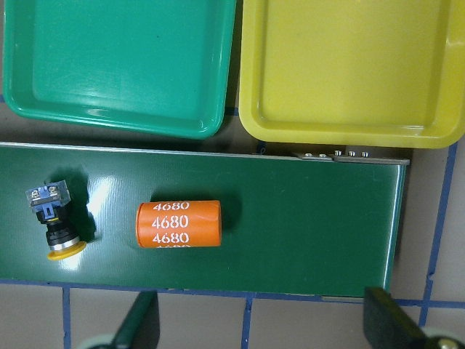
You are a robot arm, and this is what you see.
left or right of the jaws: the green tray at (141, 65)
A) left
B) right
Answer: A)
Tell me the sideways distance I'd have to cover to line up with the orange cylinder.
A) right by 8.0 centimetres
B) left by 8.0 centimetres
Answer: B)
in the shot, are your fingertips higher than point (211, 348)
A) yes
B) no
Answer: A)
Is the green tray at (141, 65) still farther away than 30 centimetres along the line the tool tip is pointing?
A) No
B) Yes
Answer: A)
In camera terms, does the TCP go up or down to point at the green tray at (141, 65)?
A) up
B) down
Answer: A)
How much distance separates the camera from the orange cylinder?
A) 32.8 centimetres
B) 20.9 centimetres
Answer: A)
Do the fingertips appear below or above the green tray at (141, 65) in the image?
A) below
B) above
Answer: A)
